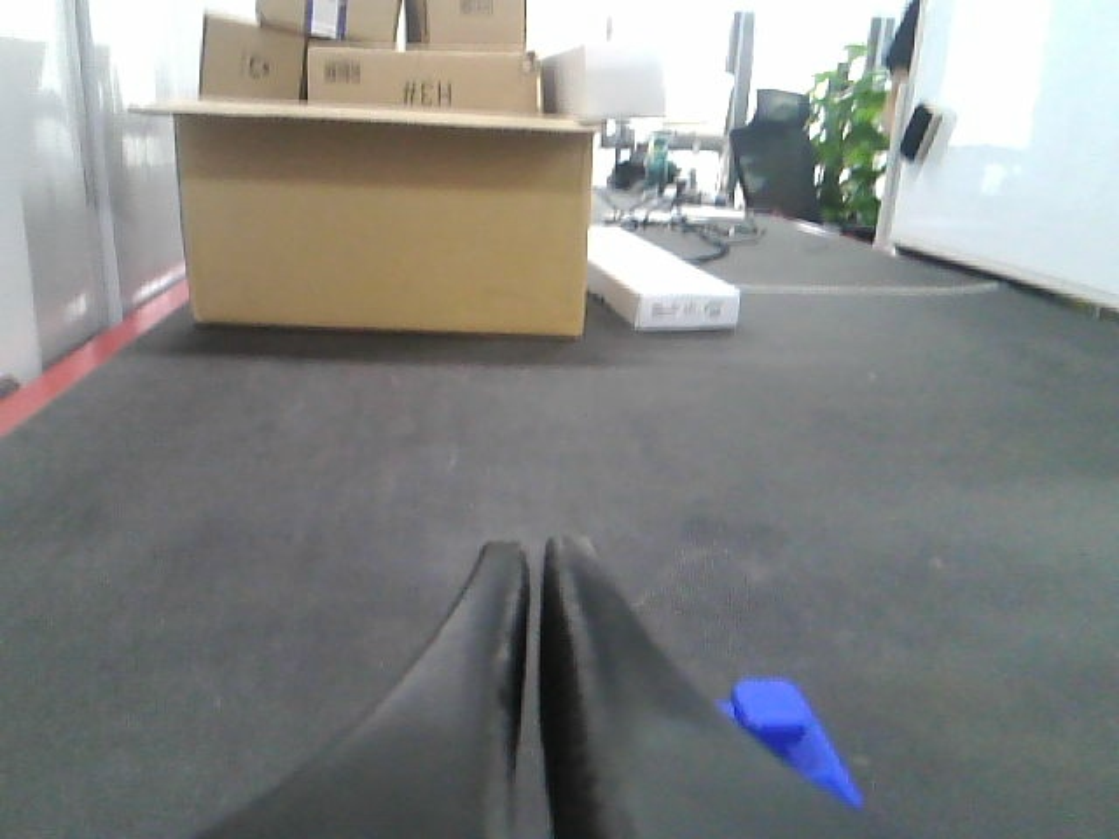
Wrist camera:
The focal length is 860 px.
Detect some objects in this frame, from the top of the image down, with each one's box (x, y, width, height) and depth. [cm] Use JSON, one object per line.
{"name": "whiteboard", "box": [890, 0, 229, 306], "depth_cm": 146.1}
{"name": "small cardboard box", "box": [199, 14, 107, 86], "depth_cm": 94.0}
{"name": "white box", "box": [542, 44, 124, 78], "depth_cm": 88.6}
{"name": "small cardboard box", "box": [308, 45, 232, 69], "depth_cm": 95.3}
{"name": "large cardboard box", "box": [145, 101, 448, 235], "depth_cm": 95.4}
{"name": "white box", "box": [587, 225, 153, 105], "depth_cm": 108.5}
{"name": "blue object", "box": [720, 678, 144, 131], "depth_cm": 26.6}

